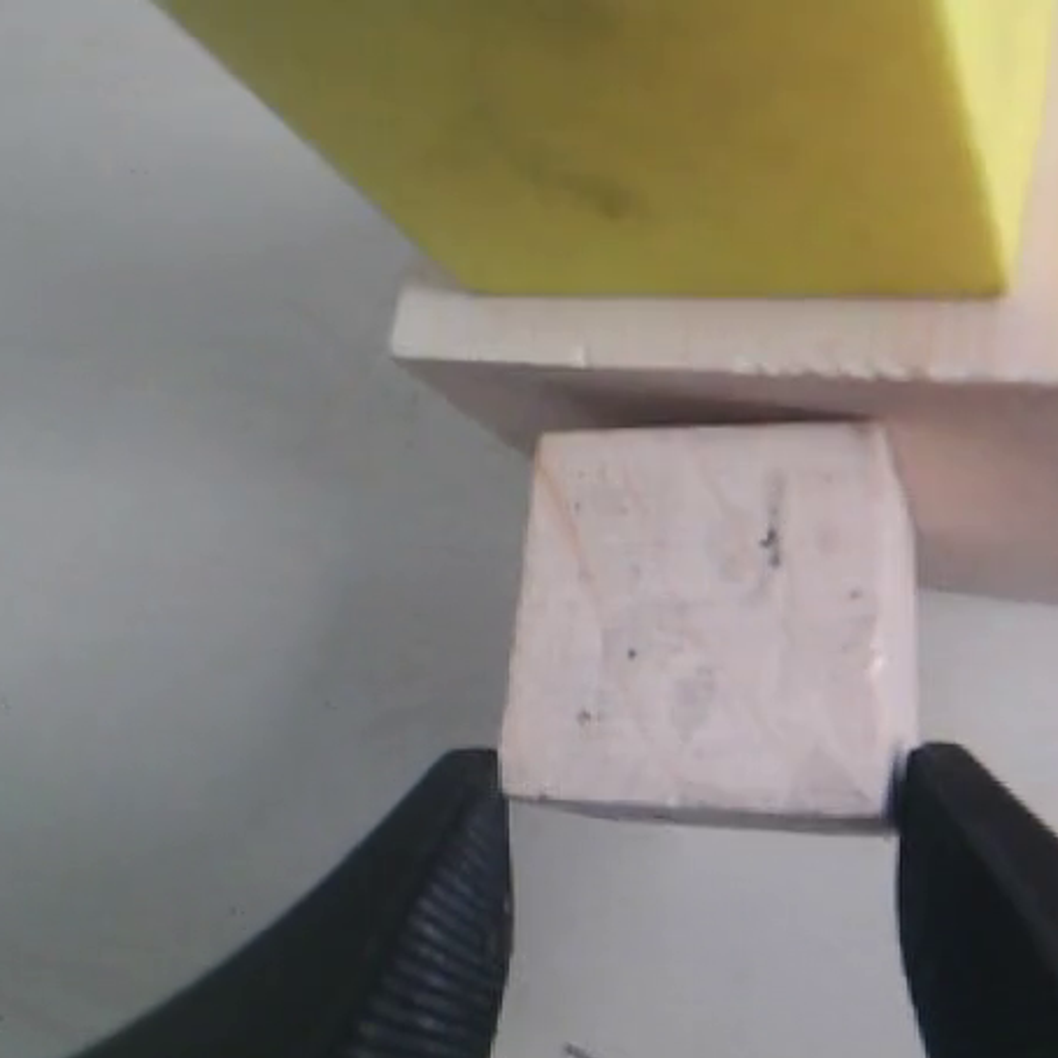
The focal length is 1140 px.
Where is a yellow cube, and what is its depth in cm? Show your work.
Pixel: (561, 145)
Opposite edges: (317, 147), (1033, 147)
Size in pixels = 1033 − 317 = 716 px
Real size ≈ 6.3 cm
Distance from the camera = focal length × real size / size in pixels = 1140 × 6.3 / 716 = 10.0 cm
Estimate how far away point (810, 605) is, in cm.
11.0
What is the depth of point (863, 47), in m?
0.078
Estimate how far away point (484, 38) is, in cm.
8.4
